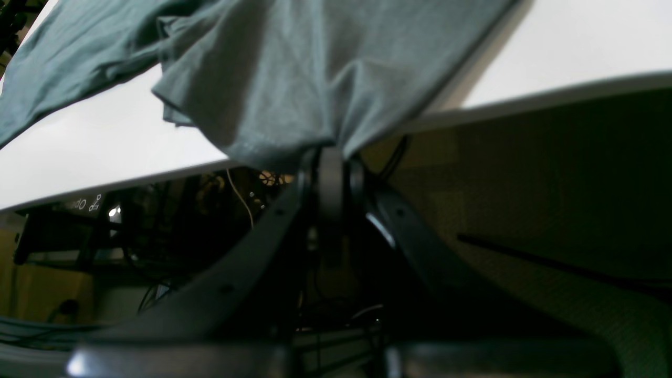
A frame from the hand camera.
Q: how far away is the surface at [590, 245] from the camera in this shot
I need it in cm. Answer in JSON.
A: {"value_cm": 60.1}
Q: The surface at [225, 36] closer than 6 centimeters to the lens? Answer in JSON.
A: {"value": false}
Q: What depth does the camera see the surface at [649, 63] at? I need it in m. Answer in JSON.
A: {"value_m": 0.075}
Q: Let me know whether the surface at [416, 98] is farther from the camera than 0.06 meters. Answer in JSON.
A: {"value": true}
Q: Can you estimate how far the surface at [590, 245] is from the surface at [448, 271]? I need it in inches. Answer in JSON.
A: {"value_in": 29.5}
